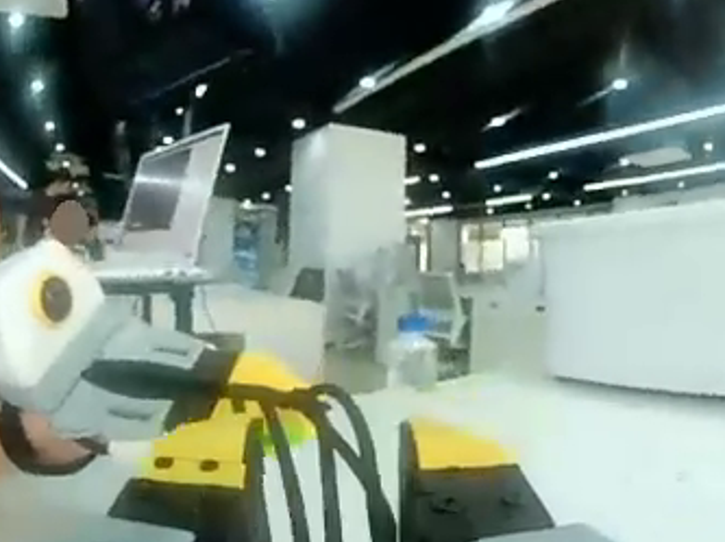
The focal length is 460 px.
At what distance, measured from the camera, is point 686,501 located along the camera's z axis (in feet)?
0.91

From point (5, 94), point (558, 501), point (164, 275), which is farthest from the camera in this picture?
point (5, 94)

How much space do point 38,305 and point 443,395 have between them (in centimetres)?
62.0

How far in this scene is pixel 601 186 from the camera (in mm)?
5170

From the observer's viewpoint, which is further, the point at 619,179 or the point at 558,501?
the point at 619,179

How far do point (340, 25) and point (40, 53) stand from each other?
2747mm

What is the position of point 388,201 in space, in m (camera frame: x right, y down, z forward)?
(0.308, -0.811, 5.350)

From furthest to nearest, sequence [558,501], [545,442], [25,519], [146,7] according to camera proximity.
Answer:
[146,7], [545,442], [558,501], [25,519]

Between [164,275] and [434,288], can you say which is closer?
[164,275]

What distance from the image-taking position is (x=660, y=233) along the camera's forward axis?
0.55m

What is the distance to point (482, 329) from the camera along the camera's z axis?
3.07m

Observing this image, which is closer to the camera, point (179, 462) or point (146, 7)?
point (179, 462)

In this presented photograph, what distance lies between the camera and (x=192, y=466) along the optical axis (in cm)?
8.2

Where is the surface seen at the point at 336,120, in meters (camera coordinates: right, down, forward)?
(-0.300, -1.743, 5.166)

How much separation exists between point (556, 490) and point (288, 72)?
14.455 ft

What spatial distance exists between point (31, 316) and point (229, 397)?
4.01 inches

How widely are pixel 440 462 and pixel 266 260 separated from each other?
5.51 metres

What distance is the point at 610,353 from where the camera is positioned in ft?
2.13

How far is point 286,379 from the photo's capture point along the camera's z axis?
0.697 ft

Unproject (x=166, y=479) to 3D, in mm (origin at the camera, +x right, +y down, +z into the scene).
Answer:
(-36, 41, 76)

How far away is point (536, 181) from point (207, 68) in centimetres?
531.6

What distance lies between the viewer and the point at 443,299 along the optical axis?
344.5 cm

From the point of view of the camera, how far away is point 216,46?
66.9 cm
